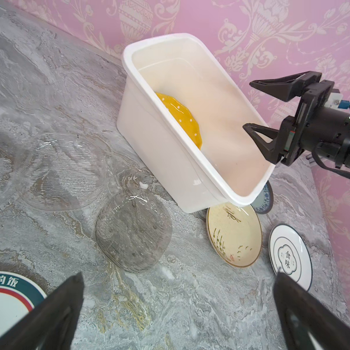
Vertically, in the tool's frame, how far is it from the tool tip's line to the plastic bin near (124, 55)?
Up by 10.3 cm.
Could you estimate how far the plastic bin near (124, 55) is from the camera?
31.9 cm.
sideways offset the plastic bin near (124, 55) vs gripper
Left by 8.3 cm.
